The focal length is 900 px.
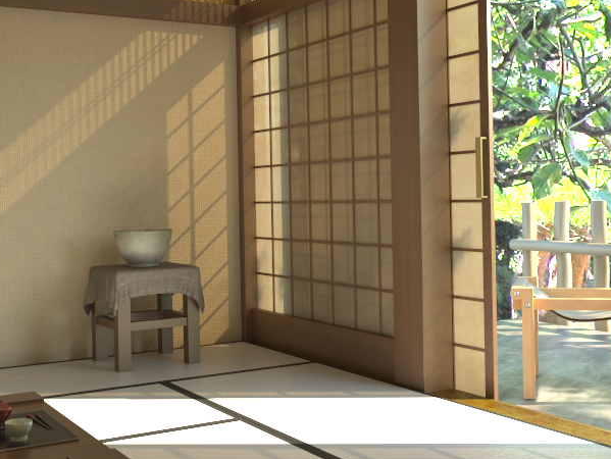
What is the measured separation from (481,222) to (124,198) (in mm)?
2573

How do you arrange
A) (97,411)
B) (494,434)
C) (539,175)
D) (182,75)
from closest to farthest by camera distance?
(494,434), (97,411), (182,75), (539,175)

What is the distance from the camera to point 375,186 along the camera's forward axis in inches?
202

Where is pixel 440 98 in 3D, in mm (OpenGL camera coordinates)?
(701, 682, -4669)

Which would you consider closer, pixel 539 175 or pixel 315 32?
pixel 315 32

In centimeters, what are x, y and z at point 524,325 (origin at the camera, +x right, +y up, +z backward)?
(118, -52, -487)

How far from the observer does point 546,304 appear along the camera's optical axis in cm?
489

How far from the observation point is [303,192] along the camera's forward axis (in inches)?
230

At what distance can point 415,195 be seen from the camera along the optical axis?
4.65 meters

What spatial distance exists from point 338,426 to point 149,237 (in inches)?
80.2

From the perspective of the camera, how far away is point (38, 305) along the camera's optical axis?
576 centimetres

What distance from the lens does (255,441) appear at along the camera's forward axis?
3799 millimetres

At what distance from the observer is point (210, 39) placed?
6.30m

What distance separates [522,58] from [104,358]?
6.57 m

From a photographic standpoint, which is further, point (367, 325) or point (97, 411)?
point (367, 325)

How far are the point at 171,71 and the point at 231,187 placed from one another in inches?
35.5

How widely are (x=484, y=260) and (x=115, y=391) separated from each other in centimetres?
205

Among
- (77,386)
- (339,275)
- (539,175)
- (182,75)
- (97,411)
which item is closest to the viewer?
(97,411)

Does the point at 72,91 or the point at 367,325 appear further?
the point at 72,91

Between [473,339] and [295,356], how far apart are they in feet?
4.84

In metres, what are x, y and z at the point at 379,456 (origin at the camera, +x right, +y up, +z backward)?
(0.29, -0.88, -3.53)

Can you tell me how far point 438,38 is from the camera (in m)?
4.65

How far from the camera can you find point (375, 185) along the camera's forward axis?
513cm
